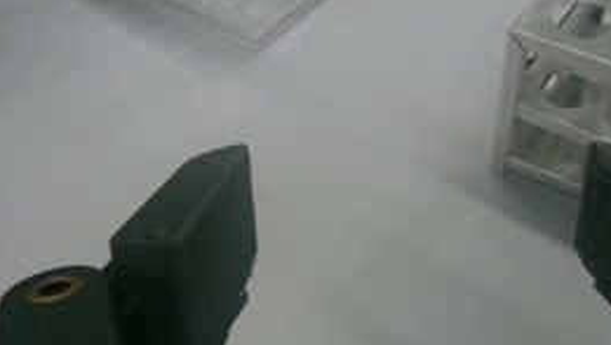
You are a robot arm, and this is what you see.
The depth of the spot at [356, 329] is 18 centimetres.
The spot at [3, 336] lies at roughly 6 centimetres from the camera.
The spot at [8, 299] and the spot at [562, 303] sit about 16 centimetres from each other.
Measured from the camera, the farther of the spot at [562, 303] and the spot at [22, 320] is the spot at [562, 303].
